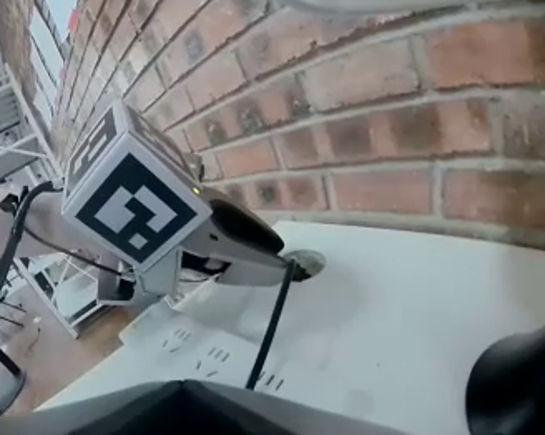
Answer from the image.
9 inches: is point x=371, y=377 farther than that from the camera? No.
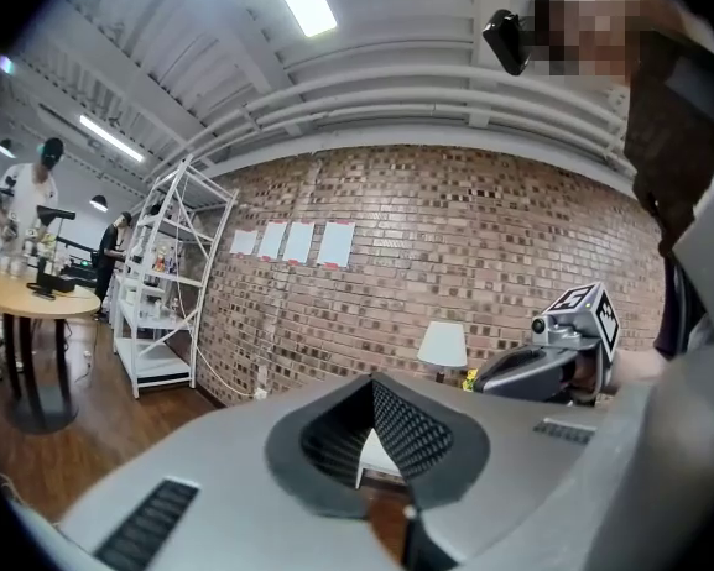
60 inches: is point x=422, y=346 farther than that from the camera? No.
